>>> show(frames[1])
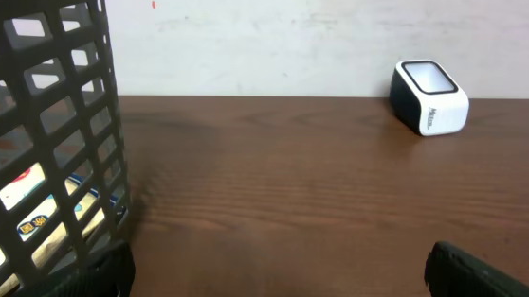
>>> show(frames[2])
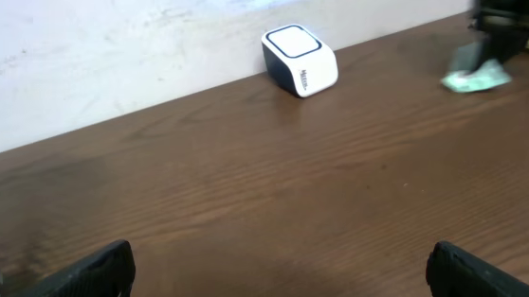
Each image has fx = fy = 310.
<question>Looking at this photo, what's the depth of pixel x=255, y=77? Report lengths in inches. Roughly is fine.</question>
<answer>about 24 inches</answer>
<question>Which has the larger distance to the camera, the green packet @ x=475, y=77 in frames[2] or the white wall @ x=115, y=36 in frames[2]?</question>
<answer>the white wall</answer>
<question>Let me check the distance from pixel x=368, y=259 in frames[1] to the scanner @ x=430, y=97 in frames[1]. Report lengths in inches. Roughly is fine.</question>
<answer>about 11 inches</answer>
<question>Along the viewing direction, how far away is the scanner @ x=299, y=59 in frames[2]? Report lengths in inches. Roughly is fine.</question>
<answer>about 19 inches</answer>
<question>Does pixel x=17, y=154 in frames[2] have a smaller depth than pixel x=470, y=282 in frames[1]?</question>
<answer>no</answer>
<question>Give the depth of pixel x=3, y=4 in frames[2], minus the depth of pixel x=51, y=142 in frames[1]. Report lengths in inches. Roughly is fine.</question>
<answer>11 inches</answer>
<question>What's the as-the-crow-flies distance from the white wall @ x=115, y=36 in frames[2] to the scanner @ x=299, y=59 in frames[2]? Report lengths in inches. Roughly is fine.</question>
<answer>about 12 inches</answer>
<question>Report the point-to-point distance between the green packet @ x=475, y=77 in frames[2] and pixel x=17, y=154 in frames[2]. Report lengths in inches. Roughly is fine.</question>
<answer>about 28 inches</answer>
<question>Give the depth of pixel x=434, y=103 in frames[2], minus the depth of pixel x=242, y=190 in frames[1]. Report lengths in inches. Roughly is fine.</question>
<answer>2 inches</answer>
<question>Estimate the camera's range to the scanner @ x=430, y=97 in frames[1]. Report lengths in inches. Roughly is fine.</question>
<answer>about 17 inches</answer>
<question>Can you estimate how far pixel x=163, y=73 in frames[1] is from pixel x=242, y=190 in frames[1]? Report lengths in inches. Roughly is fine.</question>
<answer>about 13 inches</answer>
